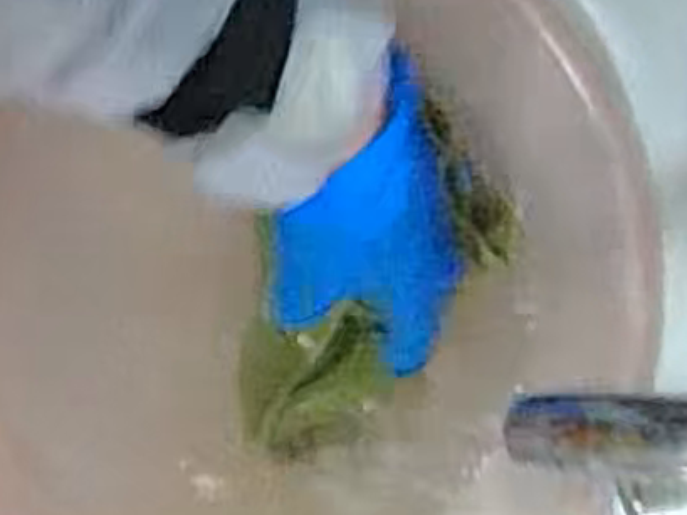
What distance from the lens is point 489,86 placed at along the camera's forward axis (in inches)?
21.49

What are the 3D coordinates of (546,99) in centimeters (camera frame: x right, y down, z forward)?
(9.2, -7.3, 55.3)

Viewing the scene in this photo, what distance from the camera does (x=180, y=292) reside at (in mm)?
564

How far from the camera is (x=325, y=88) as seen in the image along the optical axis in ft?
1.163

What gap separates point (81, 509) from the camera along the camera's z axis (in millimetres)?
556

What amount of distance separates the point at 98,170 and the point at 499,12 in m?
0.195

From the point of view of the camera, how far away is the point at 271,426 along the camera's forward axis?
0.572 metres

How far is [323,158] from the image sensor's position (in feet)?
1.209

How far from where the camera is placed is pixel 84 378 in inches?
22.06

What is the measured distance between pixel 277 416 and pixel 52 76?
281mm

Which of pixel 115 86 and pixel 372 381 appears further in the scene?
pixel 372 381

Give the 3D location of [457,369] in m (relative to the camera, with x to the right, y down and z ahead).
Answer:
(0.053, 0.053, 0.581)

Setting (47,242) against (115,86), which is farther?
(47,242)

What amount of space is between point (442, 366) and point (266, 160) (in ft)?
0.793

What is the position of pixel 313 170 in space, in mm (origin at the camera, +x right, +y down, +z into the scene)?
(-10, -27, 370)

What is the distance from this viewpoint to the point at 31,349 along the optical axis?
55.5cm

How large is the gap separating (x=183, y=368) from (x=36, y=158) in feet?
0.404

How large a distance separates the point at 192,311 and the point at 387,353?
0.312ft

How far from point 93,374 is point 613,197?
26.2cm

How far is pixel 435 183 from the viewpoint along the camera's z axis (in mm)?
568
